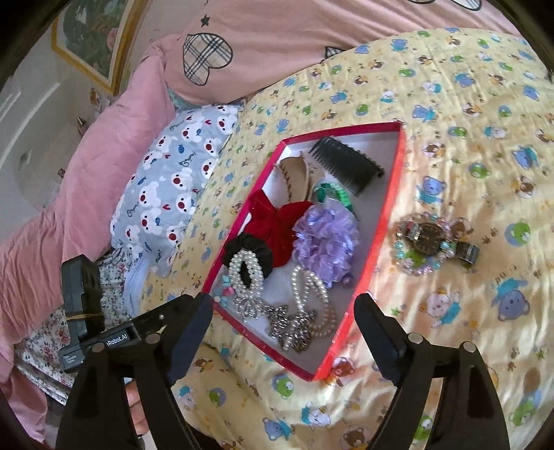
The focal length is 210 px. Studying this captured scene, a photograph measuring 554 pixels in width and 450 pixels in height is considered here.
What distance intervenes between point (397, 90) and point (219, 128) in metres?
0.493

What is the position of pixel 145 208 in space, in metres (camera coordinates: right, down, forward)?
(-0.354, -0.075, 0.471)

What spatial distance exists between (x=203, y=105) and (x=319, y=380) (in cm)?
80.4

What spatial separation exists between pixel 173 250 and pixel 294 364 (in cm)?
43.9

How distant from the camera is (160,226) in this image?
477 mm

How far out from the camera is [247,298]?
251 millimetres

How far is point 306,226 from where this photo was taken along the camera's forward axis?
0.662ft

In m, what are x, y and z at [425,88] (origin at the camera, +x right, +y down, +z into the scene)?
(0.216, -0.221, 0.203)

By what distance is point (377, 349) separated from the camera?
75mm

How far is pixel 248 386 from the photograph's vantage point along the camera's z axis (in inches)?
7.81

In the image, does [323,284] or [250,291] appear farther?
[250,291]

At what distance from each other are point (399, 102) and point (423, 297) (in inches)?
10.74

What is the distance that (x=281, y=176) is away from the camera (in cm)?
33.2

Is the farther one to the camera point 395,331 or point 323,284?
point 323,284

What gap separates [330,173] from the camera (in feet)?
0.893

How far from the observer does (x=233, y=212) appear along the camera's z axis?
38.9cm

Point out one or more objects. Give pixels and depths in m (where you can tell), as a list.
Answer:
- purple flower (325, 242): 0.189 m
- black comb (346, 163): 0.254 m
- wristwatch (429, 239): 0.160 m
- silver chain (290, 323)
- pearl scrunchie (244, 273): 0.262 m
- red-rimmed box (387, 208): 0.180 m

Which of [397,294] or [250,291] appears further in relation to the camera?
[250,291]
